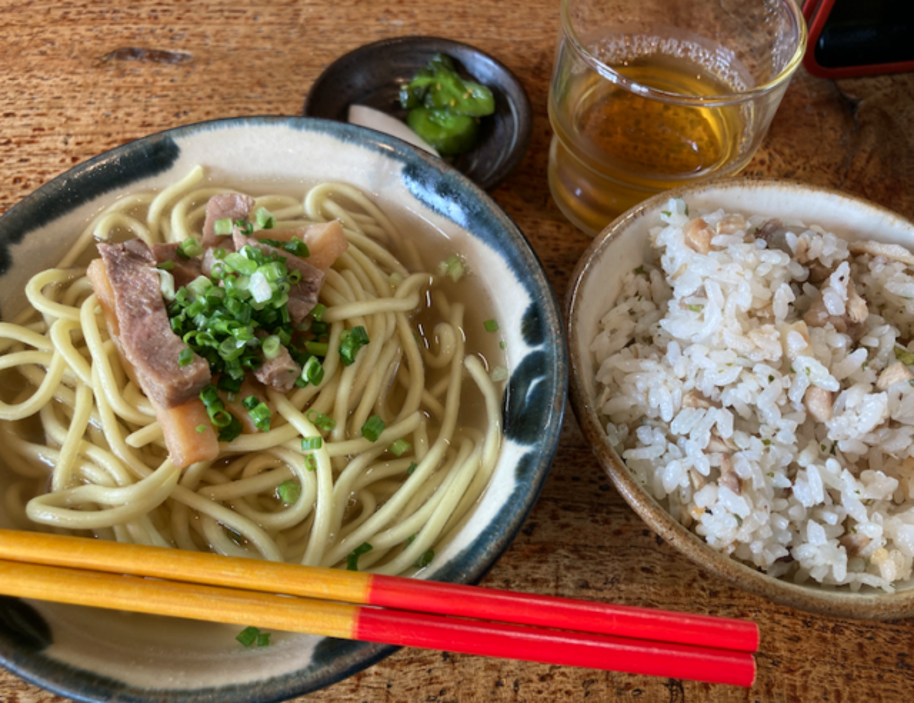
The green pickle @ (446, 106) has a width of 33 millimetres.
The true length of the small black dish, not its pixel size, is 86 millimetres.
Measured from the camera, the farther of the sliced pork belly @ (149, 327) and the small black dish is the small black dish.
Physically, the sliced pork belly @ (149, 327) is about 48 millimetres in length.
